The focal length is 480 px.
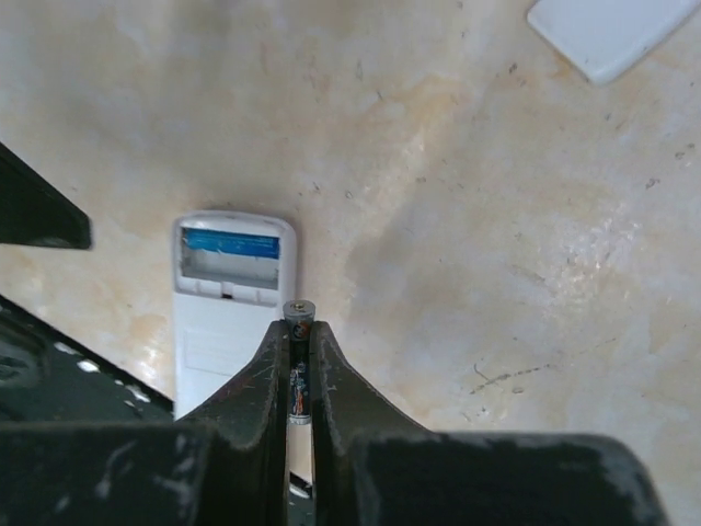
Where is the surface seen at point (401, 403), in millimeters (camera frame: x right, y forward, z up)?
(22, 205, -60)

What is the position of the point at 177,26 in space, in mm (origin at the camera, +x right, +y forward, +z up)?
(-71, 190, 97)

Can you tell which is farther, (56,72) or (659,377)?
(56,72)

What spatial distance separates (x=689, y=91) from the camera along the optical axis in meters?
0.158

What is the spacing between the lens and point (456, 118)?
0.175 metres

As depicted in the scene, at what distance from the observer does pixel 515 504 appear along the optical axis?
3.2 cm

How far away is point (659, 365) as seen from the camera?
17.9cm

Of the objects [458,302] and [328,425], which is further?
[458,302]

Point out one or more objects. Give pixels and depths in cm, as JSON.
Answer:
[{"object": "white remote control", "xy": [229, 318], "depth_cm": 19.5}, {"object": "dark battery", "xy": [299, 312], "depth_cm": 14.0}, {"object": "blue battery", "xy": [231, 244], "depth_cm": 19.3}]

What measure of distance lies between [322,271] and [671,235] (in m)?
0.126

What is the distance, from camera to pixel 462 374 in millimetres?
196

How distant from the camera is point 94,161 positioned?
8.40 inches

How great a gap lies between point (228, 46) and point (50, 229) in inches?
3.91

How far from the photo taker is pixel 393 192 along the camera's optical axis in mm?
186

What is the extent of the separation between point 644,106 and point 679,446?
124 mm

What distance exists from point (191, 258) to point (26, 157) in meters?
0.106

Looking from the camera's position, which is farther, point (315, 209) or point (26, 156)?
point (26, 156)

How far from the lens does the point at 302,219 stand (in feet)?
0.645
